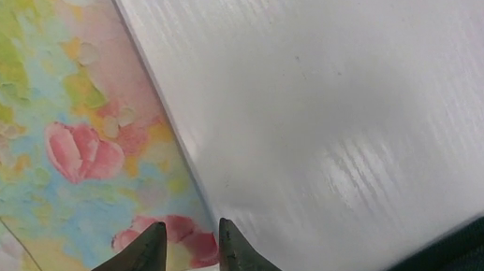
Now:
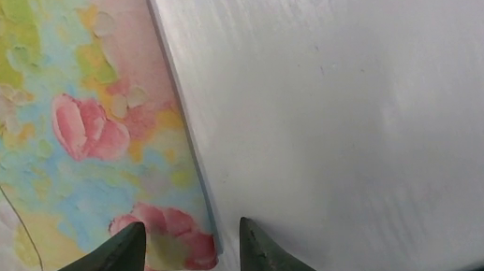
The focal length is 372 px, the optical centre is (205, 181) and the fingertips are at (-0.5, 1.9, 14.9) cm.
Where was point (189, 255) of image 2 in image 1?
[193, 255]
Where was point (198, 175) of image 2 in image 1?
[192, 180]
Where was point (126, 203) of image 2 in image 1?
[126, 218]
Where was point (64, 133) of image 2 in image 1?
[59, 159]
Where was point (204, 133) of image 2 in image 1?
[193, 141]
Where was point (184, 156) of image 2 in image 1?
[178, 164]
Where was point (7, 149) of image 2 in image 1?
[3, 183]
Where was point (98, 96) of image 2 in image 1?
[90, 120]
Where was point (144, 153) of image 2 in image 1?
[139, 167]
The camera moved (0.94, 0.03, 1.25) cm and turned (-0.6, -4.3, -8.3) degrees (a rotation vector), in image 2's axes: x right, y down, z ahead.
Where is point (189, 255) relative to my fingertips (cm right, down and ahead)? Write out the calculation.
Same point in image 1: (193, 255)
Lens distortion: small
Corrected for the turn = (193, 255) rotated by (0.6, 4.3, 8.3) degrees = (211, 250)
Disparity in x = 211 - 189 = 22 px
Pixels from centre = 211 - 205 = 6 px
Depth = (focal length * move right - pixels from centre * move ahead) / disparity = (372 * 0.94 - 6 * 1.25) / 22 = (349.68 - 7.5) / 22 = 342.18 / 22 = 15.6 cm
Right of the camera = (x - centre x) * depth / focal length = (189 - 205) * 15.6 / 372 = -0.7 cm
Down from the camera = (y - centre y) * depth / focal length = (255 - 181) * 15.6 / 372 = 3.1 cm
Offset = (right, down, depth) - fingertips = (-0.7, 3.1, 15.6) - (-0.5, 1.9, 14.9) = (-0.2, 1.2, 0.7) cm
Between the fingers? maybe
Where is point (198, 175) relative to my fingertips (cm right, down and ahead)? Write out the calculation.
Same point in image 1: (192, 180)
Lens distortion: small
Corrected for the turn = (192, 180) rotated by (0.6, 4.3, 8.3) degrees = (220, 176)
Disparity in x = 220 - 198 = 22 px
Pixels from centre = 220 - 205 = 15 px
Depth = (focal length * move right - pixels from centre * move ahead) / disparity = (372 * 0.94 - 15 * 1.25) / 22 = (349.68 - 18.75) / 22 = 330.93 / 22 = 15.0 cm
Right of the camera = (x - centre x) * depth / focal length = (198 - 205) * 15.0 / 372 = -0.3 cm
Down from the camera = (y - centre y) * depth / focal length = (175 - 181) * 15.0 / 372 = -0.2 cm
Offset = (right, down, depth) - fingertips = (-0.3, -0.2, 15.0) - (-0.5, 1.9, 14.9) = (0.2, -2.1, 0.1) cm
Between the fingers? no
